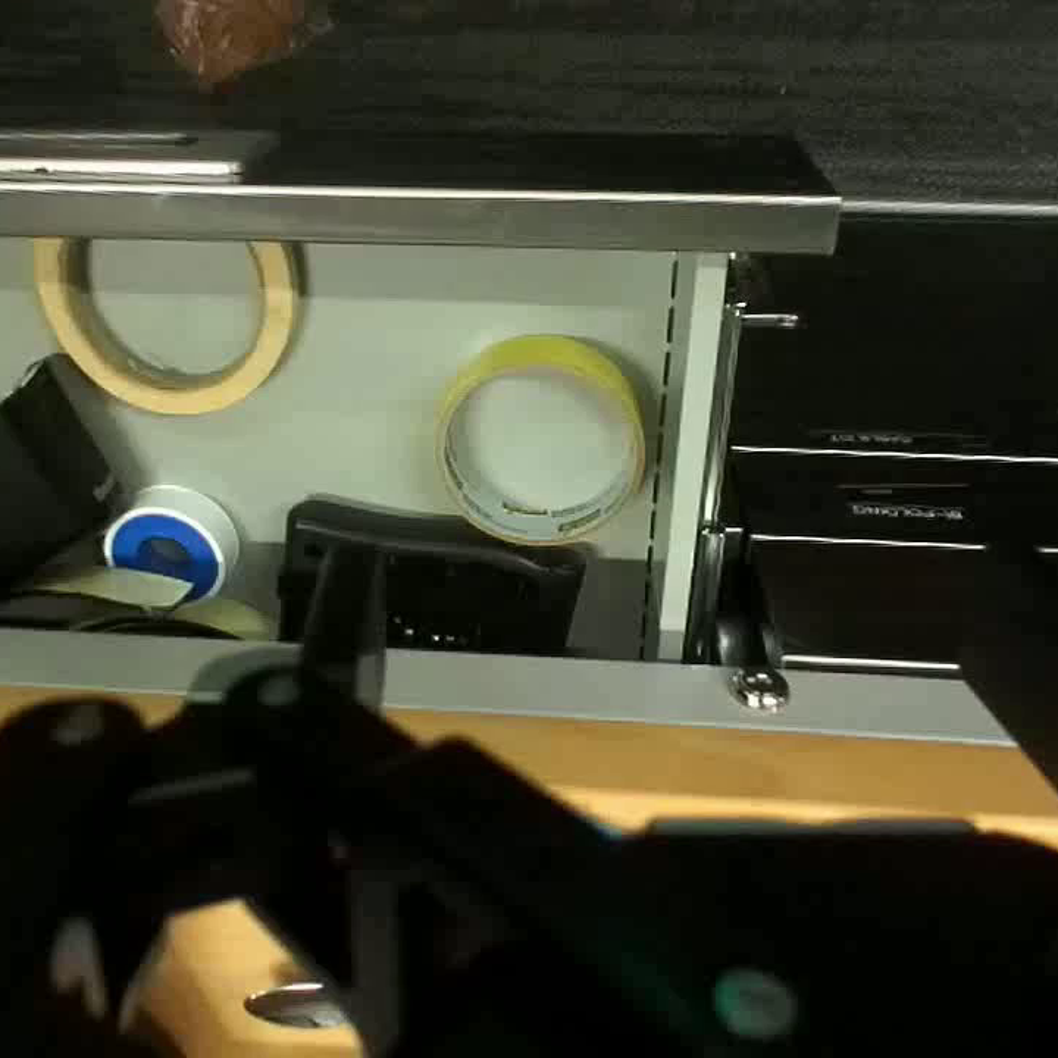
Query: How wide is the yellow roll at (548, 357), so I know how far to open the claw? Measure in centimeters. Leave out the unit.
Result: 8.9
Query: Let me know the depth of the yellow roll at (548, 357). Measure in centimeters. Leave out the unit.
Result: 42.8
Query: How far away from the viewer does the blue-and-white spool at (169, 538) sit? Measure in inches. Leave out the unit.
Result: 19.7
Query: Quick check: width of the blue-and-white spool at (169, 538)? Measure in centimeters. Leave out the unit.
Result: 5.5
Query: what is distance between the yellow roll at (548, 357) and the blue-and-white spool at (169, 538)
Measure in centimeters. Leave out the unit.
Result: 20.1
